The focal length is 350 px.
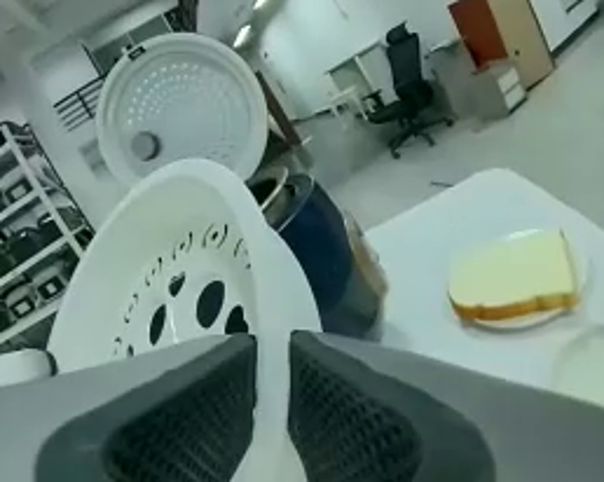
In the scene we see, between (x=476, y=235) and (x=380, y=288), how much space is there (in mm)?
223

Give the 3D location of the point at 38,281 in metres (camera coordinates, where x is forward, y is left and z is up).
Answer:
(2.565, 2.166, -0.438)

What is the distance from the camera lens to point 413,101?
301.6 cm

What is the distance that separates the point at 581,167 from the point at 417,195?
103.2 cm

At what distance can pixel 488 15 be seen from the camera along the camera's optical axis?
2.357m

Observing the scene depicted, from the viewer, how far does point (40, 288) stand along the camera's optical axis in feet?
8.460

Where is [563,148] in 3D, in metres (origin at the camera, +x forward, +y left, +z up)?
(1.777, -1.531, 0.463)

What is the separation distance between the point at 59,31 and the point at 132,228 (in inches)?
134.14

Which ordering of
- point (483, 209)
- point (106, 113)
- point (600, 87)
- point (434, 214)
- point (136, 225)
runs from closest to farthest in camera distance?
point (136, 225), point (106, 113), point (483, 209), point (434, 214), point (600, 87)

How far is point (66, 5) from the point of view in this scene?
2.267 m

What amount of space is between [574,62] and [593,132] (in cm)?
150.8

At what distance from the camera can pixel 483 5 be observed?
2328 mm

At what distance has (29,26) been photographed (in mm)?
2071

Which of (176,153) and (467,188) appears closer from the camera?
(176,153)

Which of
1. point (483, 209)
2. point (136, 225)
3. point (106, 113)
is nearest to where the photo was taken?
point (136, 225)

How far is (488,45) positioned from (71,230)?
12.364 ft

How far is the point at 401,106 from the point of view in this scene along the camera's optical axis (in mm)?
3057

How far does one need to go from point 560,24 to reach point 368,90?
2239mm

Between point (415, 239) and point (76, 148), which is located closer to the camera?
point (415, 239)

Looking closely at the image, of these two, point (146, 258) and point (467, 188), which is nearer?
point (146, 258)

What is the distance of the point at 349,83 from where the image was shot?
411.8 cm

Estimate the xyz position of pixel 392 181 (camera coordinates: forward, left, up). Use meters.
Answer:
(2.762, -0.722, 0.458)

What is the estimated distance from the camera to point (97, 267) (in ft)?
0.737
